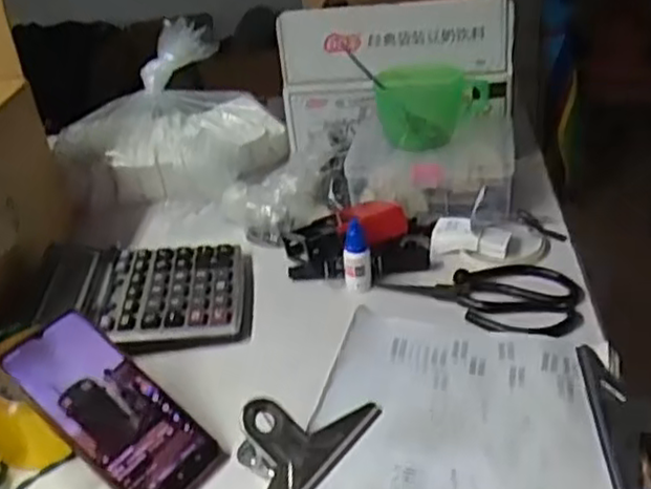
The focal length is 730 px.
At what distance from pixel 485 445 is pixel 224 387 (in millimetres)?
236

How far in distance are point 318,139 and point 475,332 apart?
1.287 feet

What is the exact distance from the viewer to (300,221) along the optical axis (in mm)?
837

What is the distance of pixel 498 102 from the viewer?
87.8cm

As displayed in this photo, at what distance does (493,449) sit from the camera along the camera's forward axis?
52.0cm

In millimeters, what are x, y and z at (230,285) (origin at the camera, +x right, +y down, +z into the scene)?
(-92, 40, 705)

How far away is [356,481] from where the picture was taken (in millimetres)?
500

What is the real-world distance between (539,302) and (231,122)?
45.3 cm

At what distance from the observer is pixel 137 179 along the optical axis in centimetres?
88.3

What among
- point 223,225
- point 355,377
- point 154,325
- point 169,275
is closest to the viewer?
point 355,377

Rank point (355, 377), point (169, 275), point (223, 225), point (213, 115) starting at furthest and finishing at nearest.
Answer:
point (213, 115) → point (223, 225) → point (169, 275) → point (355, 377)

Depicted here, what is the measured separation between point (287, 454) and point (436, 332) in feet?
0.602

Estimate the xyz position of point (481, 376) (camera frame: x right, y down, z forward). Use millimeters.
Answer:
(122, 103, 575)

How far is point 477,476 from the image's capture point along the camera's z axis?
0.499m

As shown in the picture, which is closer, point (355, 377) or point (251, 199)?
point (355, 377)

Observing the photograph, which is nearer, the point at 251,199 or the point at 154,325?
the point at 154,325

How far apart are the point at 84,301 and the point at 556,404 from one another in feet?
1.445

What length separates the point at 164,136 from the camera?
0.889 meters

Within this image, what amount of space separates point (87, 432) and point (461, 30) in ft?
1.911

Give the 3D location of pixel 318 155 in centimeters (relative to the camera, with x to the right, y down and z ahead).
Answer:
(-0.9, -10.5, 87.3)

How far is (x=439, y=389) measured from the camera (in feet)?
1.883

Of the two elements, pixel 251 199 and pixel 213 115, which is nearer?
pixel 251 199

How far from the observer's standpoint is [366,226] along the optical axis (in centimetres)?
71.0
